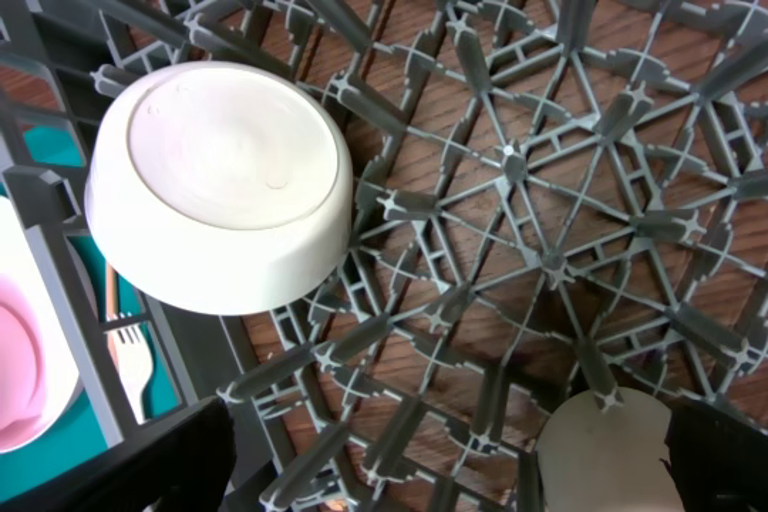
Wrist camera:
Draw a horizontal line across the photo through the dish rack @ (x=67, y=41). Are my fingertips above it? No.
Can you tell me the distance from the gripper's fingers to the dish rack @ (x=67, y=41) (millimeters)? Roughly 323 millimeters.
